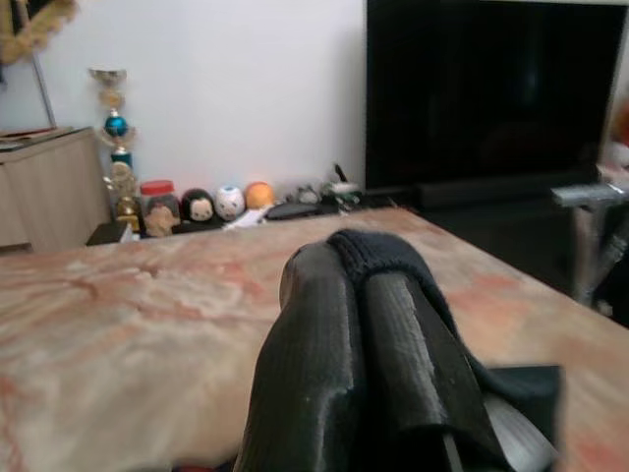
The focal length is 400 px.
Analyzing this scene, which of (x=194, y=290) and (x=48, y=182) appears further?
(x=48, y=182)

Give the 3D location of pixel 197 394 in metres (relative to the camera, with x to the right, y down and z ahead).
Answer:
(-0.099, 0.130, 0.321)

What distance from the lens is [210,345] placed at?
384 millimetres

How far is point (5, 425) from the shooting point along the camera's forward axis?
299mm

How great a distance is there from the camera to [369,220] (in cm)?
75.3

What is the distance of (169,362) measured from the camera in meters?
0.363

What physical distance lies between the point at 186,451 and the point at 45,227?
0.687m

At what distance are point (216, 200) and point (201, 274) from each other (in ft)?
2.484

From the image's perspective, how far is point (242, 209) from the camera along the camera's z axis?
49.93 inches

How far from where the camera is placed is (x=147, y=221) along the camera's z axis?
113.1 cm

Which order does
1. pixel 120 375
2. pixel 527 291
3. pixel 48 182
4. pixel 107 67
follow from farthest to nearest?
pixel 107 67, pixel 48 182, pixel 527 291, pixel 120 375

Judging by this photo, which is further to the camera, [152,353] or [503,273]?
[503,273]

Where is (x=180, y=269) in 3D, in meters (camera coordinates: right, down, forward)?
(-0.195, 0.050, 0.557)

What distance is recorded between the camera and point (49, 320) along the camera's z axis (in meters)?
0.443

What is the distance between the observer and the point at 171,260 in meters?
0.595

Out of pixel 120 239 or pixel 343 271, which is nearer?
pixel 343 271

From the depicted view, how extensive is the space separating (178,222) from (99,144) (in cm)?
33.0

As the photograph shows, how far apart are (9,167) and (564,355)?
84.7cm

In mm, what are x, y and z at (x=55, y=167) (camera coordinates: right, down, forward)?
(-571, -145, 853)

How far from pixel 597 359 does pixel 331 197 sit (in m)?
1.013

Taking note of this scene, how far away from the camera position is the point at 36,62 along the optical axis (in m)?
1.076

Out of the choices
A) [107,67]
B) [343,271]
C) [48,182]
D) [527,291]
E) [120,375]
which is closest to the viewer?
[343,271]

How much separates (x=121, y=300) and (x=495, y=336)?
42.0 centimetres
